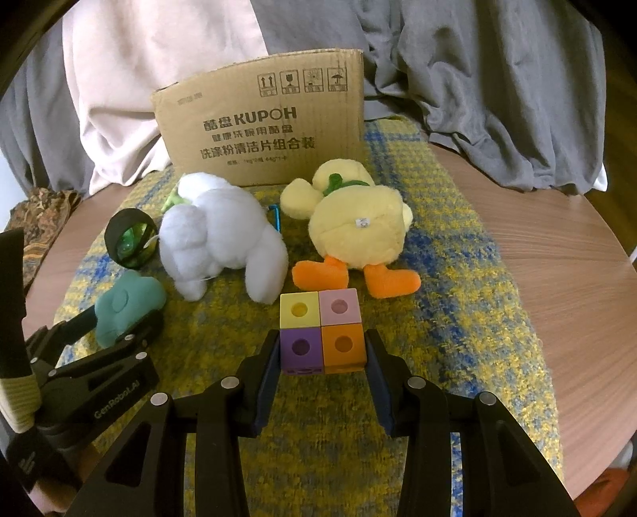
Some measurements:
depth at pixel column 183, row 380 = 13.7 centimeters
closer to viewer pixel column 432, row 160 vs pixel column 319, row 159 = pixel column 319, row 159
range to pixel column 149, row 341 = 13.2 centimeters
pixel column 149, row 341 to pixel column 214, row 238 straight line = 8.6 centimeters
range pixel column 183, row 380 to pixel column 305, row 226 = 16.4 centimeters
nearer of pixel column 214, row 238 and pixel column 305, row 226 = pixel column 214, row 238
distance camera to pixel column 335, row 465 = 10.2 centimeters
